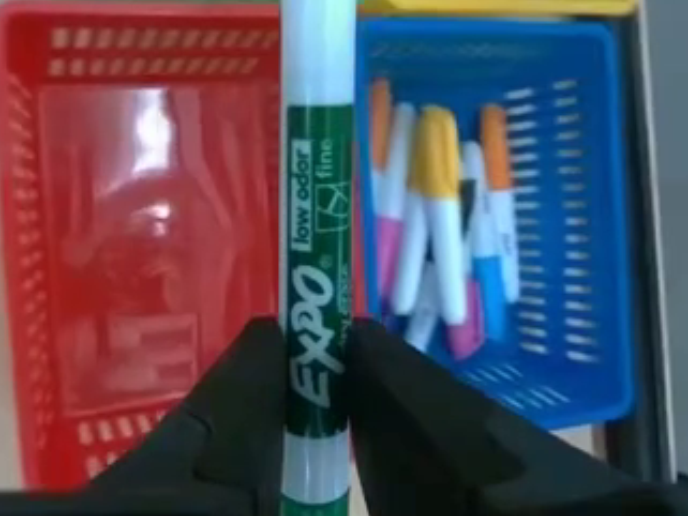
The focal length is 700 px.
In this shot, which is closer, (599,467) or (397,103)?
(599,467)

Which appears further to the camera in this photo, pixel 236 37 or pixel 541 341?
pixel 541 341

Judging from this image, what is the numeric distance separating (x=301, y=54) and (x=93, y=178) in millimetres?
182

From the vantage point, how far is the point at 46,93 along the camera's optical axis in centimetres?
23.9

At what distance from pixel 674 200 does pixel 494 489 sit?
1444mm

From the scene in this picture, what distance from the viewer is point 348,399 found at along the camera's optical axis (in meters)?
0.102

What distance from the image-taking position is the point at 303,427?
9.9 centimetres

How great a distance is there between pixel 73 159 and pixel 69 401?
90 millimetres

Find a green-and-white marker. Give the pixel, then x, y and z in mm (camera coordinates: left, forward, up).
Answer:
(313, 174), at (4, 94, 11)

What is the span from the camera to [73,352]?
250 mm

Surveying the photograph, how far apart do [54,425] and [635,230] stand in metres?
0.271

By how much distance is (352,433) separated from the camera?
10.0 cm

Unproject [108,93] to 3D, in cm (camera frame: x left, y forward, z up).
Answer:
(8.9, 24.9, 6.2)

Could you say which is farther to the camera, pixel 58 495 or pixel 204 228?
pixel 204 228

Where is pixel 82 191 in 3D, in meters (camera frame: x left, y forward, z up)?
(0.097, 0.248, 0.025)

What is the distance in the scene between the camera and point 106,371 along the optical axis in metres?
0.255

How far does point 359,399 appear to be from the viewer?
9.5 centimetres

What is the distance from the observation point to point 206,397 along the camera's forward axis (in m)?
0.077
